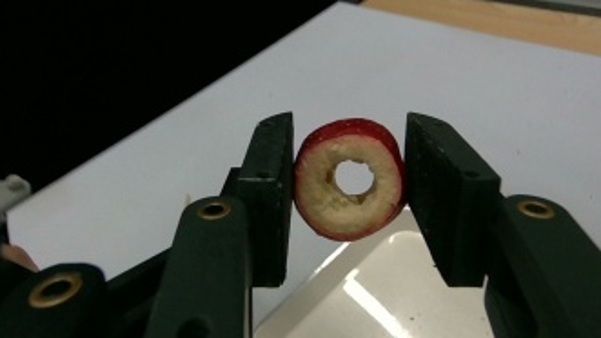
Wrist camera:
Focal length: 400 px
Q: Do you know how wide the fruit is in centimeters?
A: About 2.4 cm.
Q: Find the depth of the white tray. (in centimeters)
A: I'd say 24.3 cm.
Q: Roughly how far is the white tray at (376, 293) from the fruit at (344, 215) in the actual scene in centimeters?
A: roughly 18.3 cm
